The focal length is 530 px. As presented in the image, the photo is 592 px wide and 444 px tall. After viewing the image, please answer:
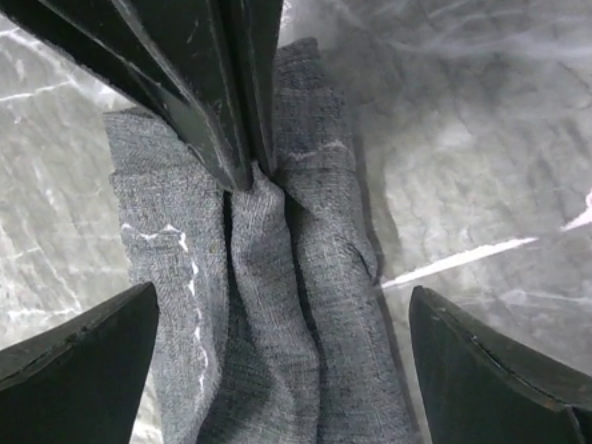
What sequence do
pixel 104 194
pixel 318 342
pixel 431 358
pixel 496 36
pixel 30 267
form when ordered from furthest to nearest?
1. pixel 30 267
2. pixel 104 194
3. pixel 318 342
4. pixel 496 36
5. pixel 431 358

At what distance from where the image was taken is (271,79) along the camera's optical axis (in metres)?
0.121

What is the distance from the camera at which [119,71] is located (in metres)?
0.134

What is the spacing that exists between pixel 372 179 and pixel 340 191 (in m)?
0.019

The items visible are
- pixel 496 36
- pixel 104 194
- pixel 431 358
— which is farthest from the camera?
pixel 104 194

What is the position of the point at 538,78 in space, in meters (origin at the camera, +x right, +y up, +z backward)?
(0.071, 0.042, -0.154)

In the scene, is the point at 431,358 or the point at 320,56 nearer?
the point at 431,358

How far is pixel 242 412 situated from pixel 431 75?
0.132 m

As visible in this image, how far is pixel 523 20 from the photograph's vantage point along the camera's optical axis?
154 millimetres

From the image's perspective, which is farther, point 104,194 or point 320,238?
point 104,194

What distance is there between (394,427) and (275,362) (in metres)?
0.046

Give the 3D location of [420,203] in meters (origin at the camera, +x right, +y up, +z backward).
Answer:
(0.041, 0.006, -0.172)

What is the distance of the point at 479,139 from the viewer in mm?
162

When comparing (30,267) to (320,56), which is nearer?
(320,56)

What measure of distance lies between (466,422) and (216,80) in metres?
0.083

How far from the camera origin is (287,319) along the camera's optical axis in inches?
6.76

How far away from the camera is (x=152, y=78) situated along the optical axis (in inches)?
4.69

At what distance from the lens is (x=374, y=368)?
0.174 meters

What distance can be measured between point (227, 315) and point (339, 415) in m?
0.052

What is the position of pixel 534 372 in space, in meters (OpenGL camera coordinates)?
(0.039, -0.024, -0.084)

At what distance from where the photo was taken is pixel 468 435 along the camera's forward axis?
0.097 metres

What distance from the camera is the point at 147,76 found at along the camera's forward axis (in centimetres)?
11.9

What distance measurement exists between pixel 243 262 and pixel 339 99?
0.059m
